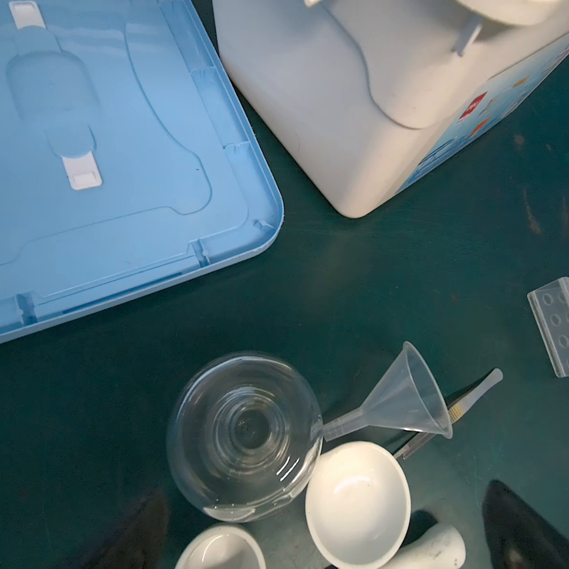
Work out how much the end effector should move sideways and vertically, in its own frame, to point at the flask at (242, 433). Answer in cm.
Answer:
3.6 left and 3.0 down
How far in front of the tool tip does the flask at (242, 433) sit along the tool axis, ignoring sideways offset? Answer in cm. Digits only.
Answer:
4.9
